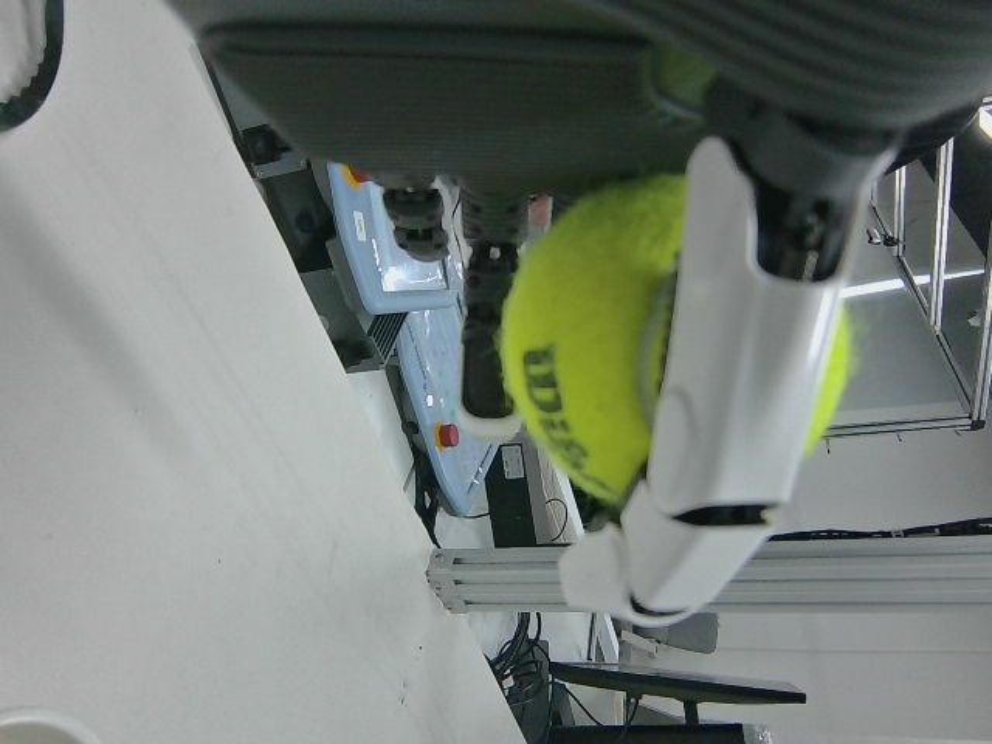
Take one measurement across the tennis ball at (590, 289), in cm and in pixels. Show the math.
Physical span ≈ 4.2 cm
Edge pixels: (564, 468), (605, 189)
Span in pixels = sqrt((605 - 564)^2 + (468 - 189)^2) = 282 px
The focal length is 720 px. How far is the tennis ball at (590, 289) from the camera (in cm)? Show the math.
Distance from the camera = focal length * physical span / span in pixels = 720 * 4.2 / 282 = 10.7 cm
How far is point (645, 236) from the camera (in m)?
0.095
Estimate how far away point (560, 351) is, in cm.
10.2
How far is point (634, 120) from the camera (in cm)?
8.3
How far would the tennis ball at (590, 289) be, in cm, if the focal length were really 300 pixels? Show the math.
Distance from the camera = focal length * physical span / span in pixels = 300 * 4.2 / 282 = 4.5 cm
